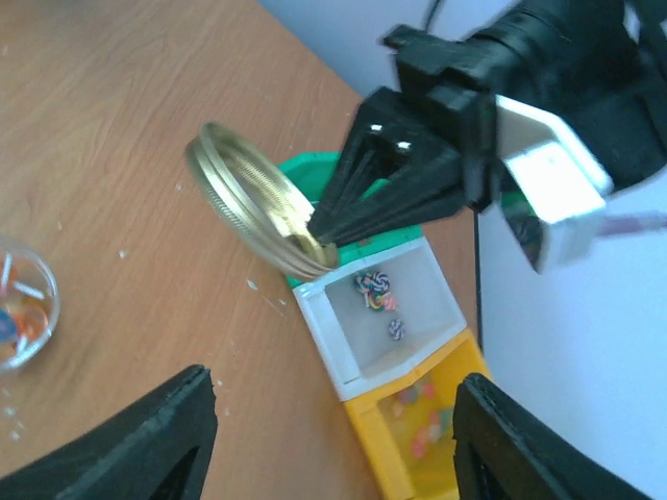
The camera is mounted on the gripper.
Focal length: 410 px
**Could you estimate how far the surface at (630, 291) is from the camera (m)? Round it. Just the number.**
0.53

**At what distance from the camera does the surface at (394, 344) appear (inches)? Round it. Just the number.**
20

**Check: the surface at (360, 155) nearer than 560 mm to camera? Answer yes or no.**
Yes.

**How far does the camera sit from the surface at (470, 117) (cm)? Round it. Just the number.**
18

